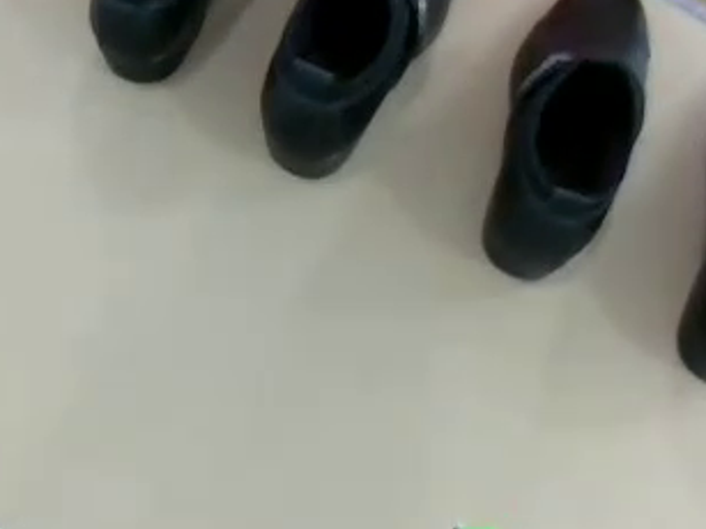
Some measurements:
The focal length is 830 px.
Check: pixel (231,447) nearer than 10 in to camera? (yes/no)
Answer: no
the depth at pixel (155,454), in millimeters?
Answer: 461 mm
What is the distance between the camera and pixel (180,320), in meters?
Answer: 0.486 m
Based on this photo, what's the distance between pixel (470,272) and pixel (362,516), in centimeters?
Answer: 16.4 cm
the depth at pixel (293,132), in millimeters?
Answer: 462 mm
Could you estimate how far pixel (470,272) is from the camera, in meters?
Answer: 0.523 m
